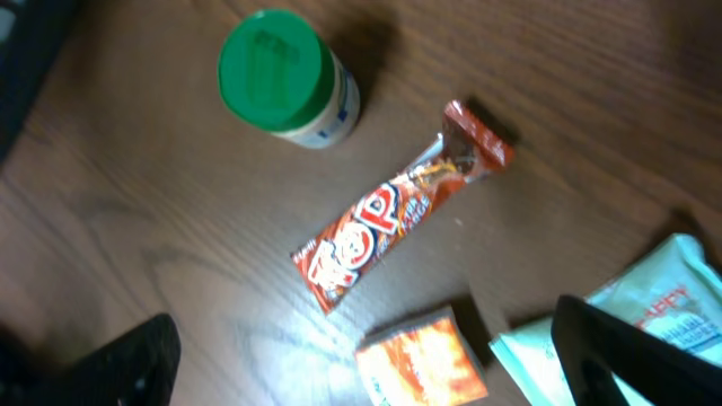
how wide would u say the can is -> 6.0 cm
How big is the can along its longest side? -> 9.5 cm
